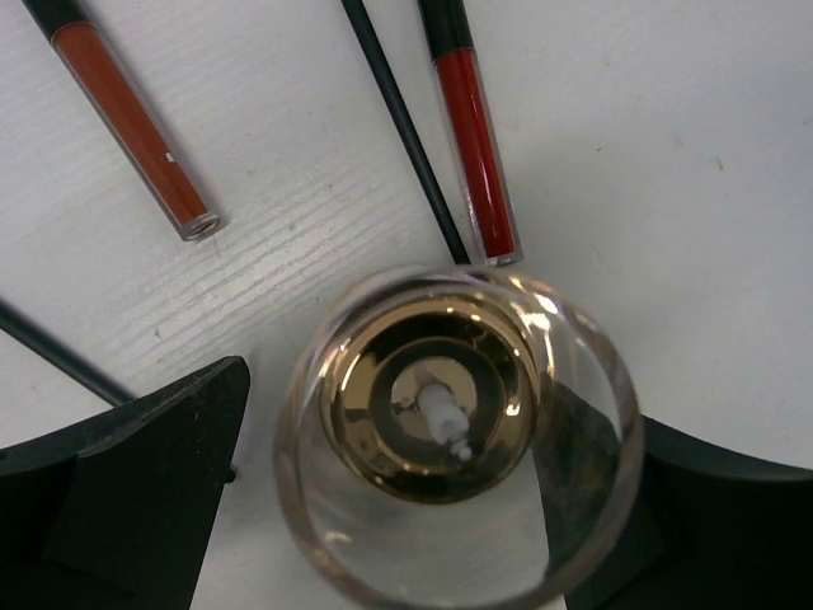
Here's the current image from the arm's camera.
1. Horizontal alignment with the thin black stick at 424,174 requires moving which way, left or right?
Right
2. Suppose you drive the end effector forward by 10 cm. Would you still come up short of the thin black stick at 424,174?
No
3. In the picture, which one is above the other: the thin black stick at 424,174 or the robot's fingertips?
The thin black stick at 424,174
